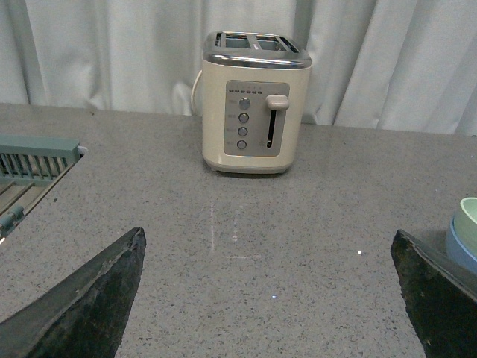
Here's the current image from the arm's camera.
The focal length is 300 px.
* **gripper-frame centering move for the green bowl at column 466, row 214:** 234 millimetres to the right, 119 millimetres down.
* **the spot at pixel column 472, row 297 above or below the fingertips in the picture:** Below.
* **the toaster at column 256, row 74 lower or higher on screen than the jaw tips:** Higher.
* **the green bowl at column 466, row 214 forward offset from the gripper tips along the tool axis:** 177 millimetres.
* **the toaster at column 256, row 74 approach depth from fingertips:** 331 millimetres.
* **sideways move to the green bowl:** 234 millimetres to the right.
